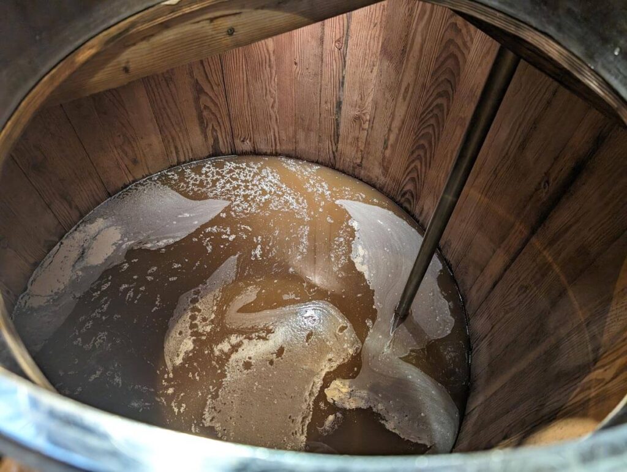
Q: Along the viewing direction, how far away is the metal rod? (in cm)
A: 225 cm
